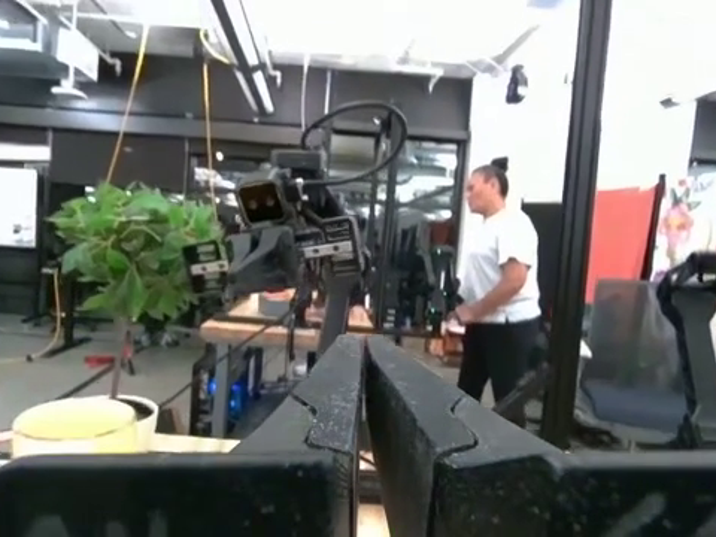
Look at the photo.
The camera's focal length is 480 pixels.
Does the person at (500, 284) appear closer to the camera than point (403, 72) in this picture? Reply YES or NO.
YES.
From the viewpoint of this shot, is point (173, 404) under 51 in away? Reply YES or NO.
NO.
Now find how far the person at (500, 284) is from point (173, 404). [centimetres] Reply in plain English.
The 3D distance between point (173, 404) and the person at (500, 284) comes to 212.6 cm.
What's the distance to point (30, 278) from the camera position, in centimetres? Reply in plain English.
The distance from the camera to point (30, 278) is 463.6 cm.
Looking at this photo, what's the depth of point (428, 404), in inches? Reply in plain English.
Point (428, 404) is at a depth of 2.8 in.
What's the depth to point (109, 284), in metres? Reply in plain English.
Point (109, 284) sits 0.584 m from the camera.
